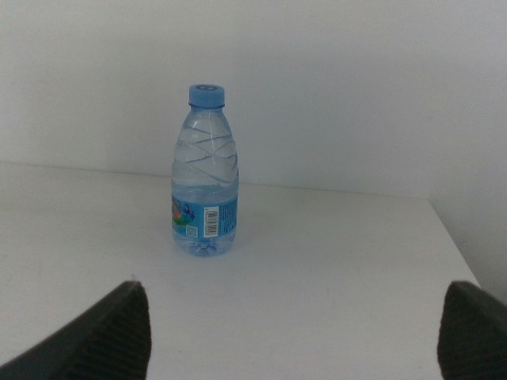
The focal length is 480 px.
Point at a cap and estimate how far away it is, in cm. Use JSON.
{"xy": [205, 94], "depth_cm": 42.4}
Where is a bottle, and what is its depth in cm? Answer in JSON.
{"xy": [205, 184], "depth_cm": 44.8}
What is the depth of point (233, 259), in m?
0.481
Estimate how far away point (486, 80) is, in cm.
59.2
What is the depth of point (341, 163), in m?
0.646
